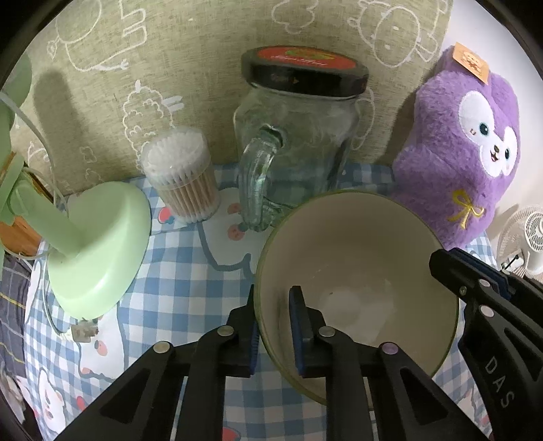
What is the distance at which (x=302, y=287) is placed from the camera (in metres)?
0.138

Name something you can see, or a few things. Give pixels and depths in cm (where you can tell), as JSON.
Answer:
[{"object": "blue checked cloth", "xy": [190, 271], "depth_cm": 16.6}, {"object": "glass jar", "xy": [299, 142]}, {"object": "beige bowl", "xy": [356, 251], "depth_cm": 14.6}]

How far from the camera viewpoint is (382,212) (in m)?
0.127

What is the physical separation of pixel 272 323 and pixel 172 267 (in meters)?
0.116

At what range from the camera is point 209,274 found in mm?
166

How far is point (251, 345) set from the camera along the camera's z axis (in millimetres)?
72

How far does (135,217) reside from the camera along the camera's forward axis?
0.573 ft

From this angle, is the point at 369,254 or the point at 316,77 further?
the point at 369,254

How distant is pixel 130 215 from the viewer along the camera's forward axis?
0.172m

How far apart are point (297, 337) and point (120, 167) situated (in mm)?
272

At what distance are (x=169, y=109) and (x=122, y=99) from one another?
55mm

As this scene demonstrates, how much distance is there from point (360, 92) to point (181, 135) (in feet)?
0.453

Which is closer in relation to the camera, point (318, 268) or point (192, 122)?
point (318, 268)

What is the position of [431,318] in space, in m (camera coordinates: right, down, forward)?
(0.106, 0.055, 0.103)

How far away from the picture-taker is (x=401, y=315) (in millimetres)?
124

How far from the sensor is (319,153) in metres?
0.108

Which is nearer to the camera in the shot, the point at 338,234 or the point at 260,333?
the point at 260,333

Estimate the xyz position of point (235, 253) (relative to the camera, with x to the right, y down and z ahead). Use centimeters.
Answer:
(-3.3, 1.4, 17.6)
